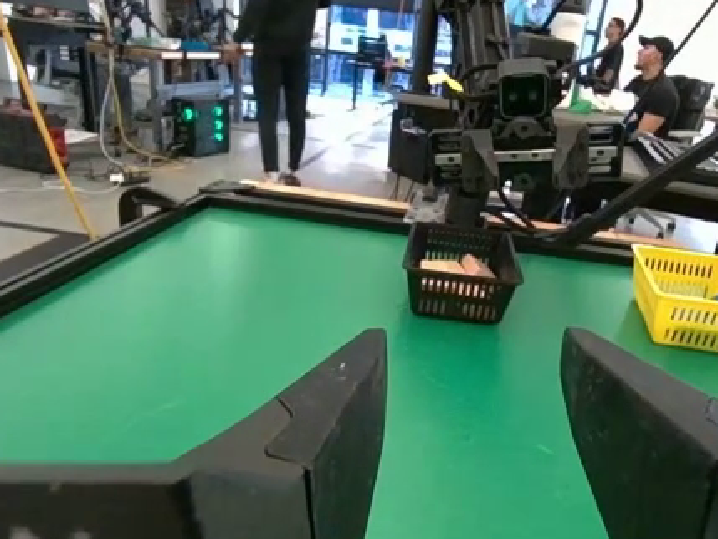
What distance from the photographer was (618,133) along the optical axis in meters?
0.481

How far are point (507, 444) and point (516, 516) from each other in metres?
0.062

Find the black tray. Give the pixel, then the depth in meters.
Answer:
[439,298], 0.499 meters

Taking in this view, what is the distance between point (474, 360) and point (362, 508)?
0.376m

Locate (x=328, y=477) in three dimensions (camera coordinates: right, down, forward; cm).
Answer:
(-0.3, 2.4, 6.4)

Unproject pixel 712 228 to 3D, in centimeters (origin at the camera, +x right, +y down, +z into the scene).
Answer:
(67.8, -7.9, 96.4)

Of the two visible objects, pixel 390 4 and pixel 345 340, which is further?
pixel 390 4

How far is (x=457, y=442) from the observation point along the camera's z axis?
35.0 centimetres

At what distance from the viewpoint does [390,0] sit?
4.555 m

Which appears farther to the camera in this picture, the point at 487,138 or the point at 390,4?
the point at 390,4

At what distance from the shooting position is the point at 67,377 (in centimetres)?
40.1

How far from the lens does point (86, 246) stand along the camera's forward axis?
0.586m

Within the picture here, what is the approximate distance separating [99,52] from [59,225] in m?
1.599

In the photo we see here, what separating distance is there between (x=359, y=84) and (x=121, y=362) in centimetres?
488.3

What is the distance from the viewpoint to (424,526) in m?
0.286

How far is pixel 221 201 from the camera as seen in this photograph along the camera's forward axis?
0.791 metres

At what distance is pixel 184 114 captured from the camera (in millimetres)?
4337

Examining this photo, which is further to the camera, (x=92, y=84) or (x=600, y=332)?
(x=92, y=84)
